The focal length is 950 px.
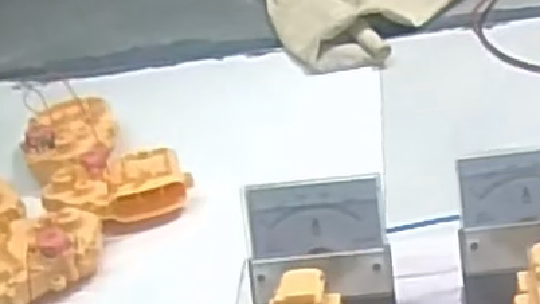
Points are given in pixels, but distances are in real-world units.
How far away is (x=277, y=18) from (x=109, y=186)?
0.35 metres

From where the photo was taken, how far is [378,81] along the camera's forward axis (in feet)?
2.74

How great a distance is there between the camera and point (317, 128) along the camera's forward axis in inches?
31.02

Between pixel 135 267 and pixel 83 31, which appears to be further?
pixel 83 31

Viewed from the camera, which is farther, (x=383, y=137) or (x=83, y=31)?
(x=83, y=31)

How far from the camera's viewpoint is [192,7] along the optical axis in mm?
1053

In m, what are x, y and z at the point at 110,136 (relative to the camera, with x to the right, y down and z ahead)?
(-0.123, -0.011, 0.778)

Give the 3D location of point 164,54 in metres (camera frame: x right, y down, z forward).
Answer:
(-0.100, -0.094, 0.962)

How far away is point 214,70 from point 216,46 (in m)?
0.06

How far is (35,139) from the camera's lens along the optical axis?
765mm

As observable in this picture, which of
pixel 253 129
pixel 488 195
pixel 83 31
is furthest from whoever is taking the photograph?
pixel 83 31

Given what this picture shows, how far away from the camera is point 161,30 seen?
1025 mm

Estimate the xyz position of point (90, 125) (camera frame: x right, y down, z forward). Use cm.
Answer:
(-13.7, -1.9, 77.0)

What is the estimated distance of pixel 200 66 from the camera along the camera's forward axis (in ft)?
2.99

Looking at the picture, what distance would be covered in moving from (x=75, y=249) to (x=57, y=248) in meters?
0.01

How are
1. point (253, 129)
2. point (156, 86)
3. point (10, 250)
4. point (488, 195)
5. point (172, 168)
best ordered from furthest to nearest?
point (156, 86) > point (253, 129) > point (172, 168) > point (10, 250) > point (488, 195)

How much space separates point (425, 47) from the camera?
87.3 centimetres

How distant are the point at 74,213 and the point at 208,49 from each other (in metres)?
0.34

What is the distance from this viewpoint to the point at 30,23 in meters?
1.11

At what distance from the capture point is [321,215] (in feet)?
1.42

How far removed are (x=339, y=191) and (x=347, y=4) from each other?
54.0 cm

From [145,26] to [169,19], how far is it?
0.03 meters

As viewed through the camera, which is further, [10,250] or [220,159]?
[220,159]
